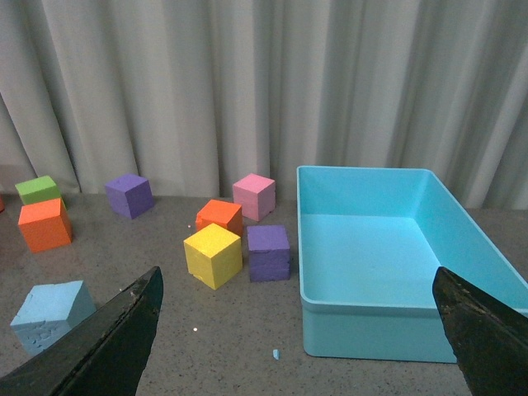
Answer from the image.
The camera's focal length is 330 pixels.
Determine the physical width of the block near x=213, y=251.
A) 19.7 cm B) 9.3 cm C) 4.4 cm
B) 9.3 cm

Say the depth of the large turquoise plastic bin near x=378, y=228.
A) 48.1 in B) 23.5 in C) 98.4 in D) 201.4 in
B) 23.5 in

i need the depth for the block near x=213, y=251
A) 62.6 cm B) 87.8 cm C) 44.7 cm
C) 44.7 cm

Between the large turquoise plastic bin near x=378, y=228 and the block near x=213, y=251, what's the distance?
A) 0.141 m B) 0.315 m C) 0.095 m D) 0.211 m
B) 0.315 m

